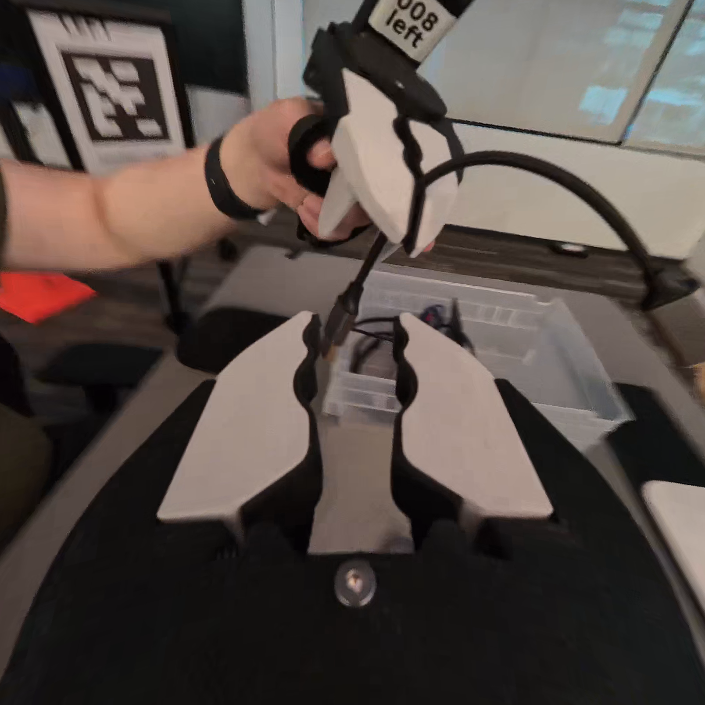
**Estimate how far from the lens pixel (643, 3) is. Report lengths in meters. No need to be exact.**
Roughly 1.93 m.

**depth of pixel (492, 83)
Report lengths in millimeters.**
Somewhere near 2246 mm.

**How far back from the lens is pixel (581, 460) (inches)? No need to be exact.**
The depth is 3 in.

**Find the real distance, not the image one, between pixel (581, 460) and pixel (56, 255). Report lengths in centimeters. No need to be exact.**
About 44 cm, straight-line.

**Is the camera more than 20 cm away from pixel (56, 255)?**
yes

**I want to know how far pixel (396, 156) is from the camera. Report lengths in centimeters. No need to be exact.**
Pixel (396, 156) sits about 14 cm away.

